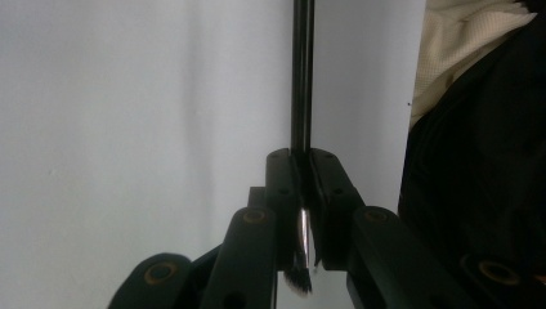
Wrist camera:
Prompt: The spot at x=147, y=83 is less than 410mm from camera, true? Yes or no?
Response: Yes.

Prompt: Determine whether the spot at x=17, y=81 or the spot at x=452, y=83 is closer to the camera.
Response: The spot at x=17, y=81.

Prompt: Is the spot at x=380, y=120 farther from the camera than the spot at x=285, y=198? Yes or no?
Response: Yes.

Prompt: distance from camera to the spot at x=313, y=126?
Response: 180mm.

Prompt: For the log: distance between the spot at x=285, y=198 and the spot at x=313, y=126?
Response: 105mm.

